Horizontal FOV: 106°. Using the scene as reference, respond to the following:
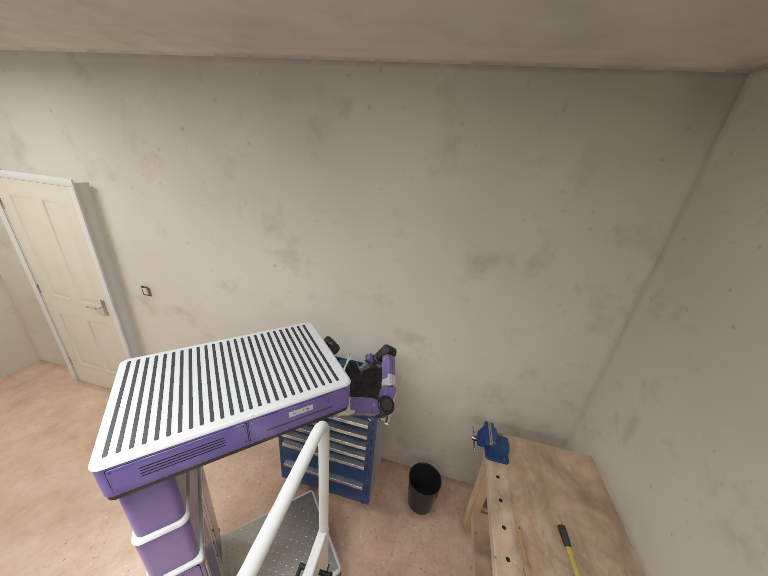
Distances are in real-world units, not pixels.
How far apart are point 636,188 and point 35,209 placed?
157.13 inches

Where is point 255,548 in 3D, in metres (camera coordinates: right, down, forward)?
(-0.236, 0.478, 0.530)

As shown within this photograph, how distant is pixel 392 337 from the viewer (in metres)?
2.02

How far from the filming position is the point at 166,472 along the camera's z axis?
85.5 centimetres

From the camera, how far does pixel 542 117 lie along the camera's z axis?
1355 mm

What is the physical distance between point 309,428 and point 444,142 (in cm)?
187.5

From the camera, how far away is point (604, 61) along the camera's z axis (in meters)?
1.17

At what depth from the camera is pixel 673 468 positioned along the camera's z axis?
117.0 centimetres

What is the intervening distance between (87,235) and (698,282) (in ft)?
12.10

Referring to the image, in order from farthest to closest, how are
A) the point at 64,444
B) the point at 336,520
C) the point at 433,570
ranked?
the point at 64,444 → the point at 336,520 → the point at 433,570

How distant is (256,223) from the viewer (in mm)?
1931

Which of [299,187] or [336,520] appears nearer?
[299,187]

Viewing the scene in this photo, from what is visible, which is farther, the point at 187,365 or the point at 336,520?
the point at 336,520

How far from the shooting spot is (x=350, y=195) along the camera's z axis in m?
1.71

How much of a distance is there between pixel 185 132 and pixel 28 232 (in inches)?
71.43

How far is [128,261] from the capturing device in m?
2.34

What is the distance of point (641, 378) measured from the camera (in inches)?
56.17

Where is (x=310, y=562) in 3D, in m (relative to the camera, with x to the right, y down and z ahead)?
(-0.241, 0.901, 0.949)

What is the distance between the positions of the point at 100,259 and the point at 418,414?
2784mm

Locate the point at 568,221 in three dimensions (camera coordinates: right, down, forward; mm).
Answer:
(952, -343, 1492)

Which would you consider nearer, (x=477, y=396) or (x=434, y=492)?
(x=477, y=396)

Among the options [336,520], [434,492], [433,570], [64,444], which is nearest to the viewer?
[433,570]

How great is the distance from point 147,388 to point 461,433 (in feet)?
6.55
